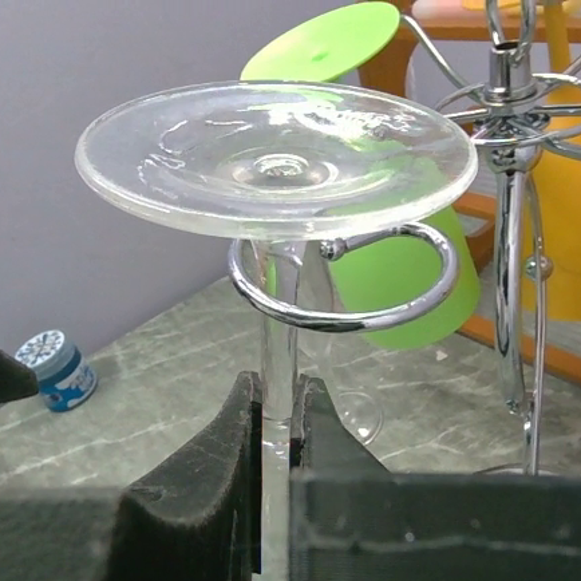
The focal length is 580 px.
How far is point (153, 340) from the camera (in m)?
0.706
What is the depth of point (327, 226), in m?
0.093
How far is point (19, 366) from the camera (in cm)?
27.3
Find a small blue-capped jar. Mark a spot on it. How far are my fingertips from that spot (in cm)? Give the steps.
Where the fingertips would meet: pixel (289, 391), depth ~ 14.9 cm
Small blue-capped jar: pixel (51, 355), depth ~ 61.7 cm
Forward = object depth - fingertip depth = 61.7 - 14.9 = 46.8 cm
Right of the fingertips ~ -27.2 cm
Down from the fingertips ~ 2.1 cm
Distance = sqrt(forward**2 + right**2 + down**2) = sqrt(46.8**2 + (-27.2)**2 + 2.1**2) = 54.2 cm
